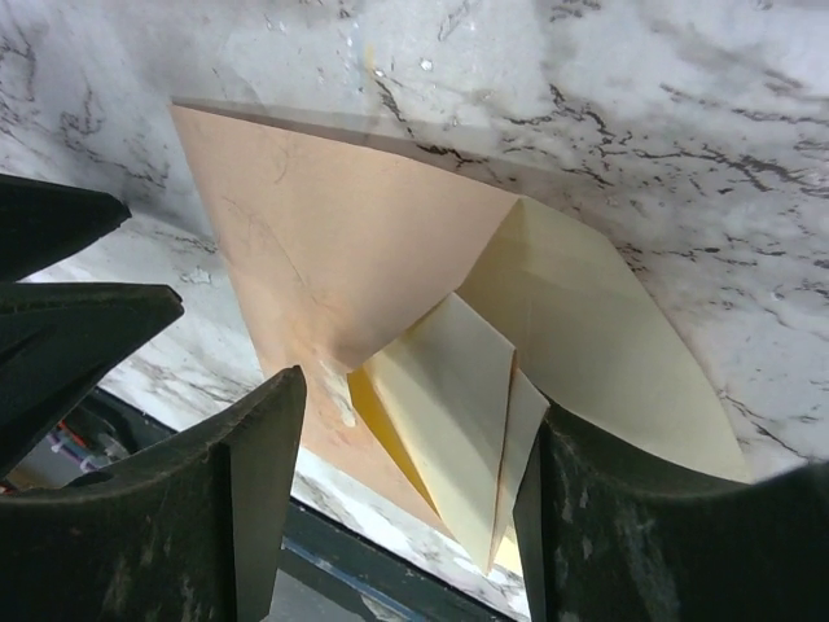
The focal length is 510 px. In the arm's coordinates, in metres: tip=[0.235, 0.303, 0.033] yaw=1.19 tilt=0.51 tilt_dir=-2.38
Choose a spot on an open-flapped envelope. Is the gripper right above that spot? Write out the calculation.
Open-flapped envelope: at (435, 301)
Going straight down, the gripper lands at: (398, 381)
Gap right in the picture ≈ 0.007 m
Gap up in the picture ≈ 0.025 m
Picture right, in the arm's axes = (cos(yaw), sin(yaw)) = (cos(1.19), sin(1.19)) = (0.372, 0.928)
Picture up, in the arm's axes = (-sin(yaw), cos(yaw)) = (-0.928, 0.372)
Move = gap right × picture right + gap up × picture up = 0.007 × (0.372, 0.928) + 0.025 × (-0.928, 0.372) = (-0.021, 0.016) m
New position = tip + move = (0.235, 0.303) + (-0.021, 0.016) = (0.214, 0.319) m
Length of the move = √((-0.021)² + 0.016²) = 0.026 m
Lined up (within 0.02 m)? 0.026 ≥ 0.02, so no
